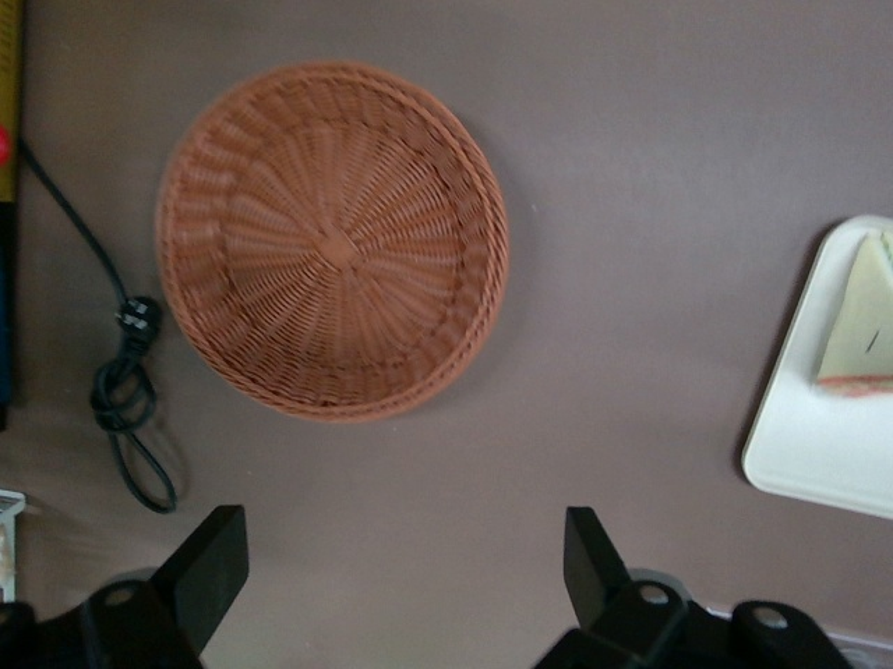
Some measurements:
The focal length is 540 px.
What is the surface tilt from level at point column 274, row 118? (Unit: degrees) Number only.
56
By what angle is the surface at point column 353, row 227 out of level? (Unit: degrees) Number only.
0
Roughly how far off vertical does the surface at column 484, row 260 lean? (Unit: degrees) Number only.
30
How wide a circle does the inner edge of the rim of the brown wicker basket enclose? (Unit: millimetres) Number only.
276
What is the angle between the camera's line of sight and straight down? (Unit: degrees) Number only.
12
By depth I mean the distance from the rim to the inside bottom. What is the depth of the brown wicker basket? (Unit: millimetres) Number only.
48
